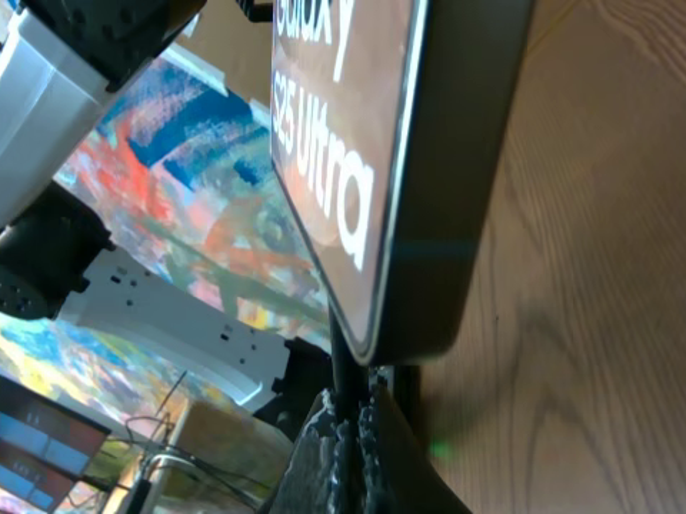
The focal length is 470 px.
### Tell me the distance from the viewpoint to the point at (359, 424). No need to be exact. Reply in plain English.
Roughly 8cm from the viewpoint.

### Depth-wise, how much farther is the point at (27, 466) than the point at (440, 456)? No need to be exact. Reply in plain English.
About 141cm.

### I'm wondering how far the point at (27, 466) is from the point at (359, 424). No need to be exact. Reply in plain English.
About 235cm.

### Work out how far the point at (559, 481) is from the point at (590, 179). No need to be exact. Reply in plain English.
About 29cm.

### quick check: the point at (2, 471) or the point at (590, 179) closer to cam? Reply in plain English.
The point at (590, 179).

### What distance is the point at (102, 36) from the camera at? No need to be exact. Reply in plain English.
About 23cm from the camera.

